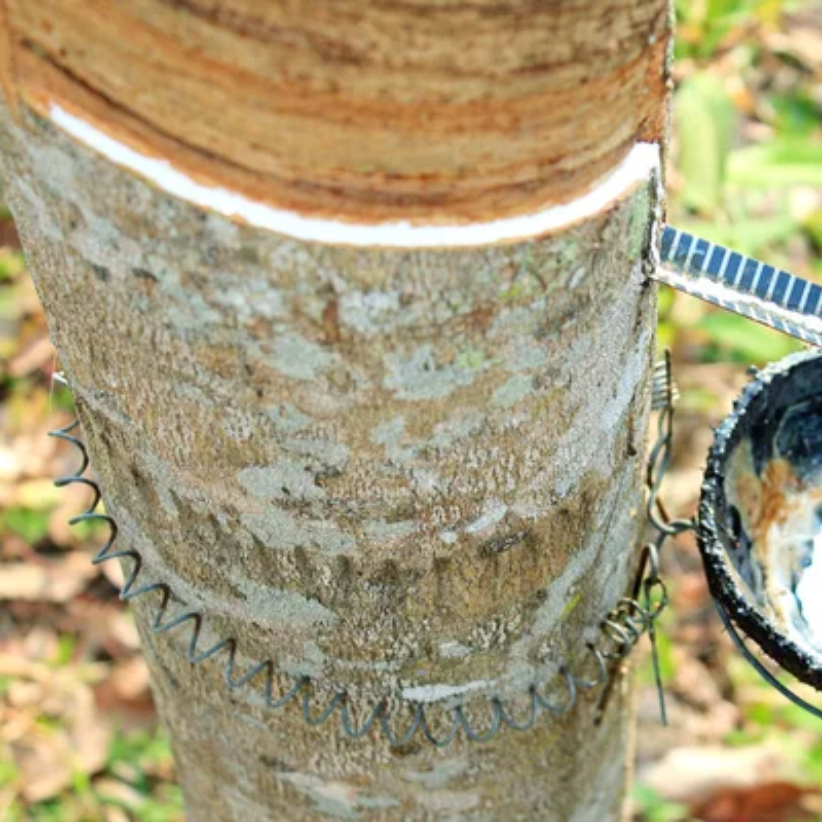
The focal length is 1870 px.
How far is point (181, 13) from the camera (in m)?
0.37
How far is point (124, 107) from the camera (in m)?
0.38
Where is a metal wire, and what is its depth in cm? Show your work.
Pixel: (389, 714)
Edges: (124, 596), (654, 652)
Apparent size = sqrt((654 - 124)^2 + (652 - 596)^2) = 533 px
Real size ≈ 14.6 cm
Depth = focal length * real size / apparent size = 1870 * 14.6 / 533 = 51.2 cm
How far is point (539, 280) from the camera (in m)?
0.41
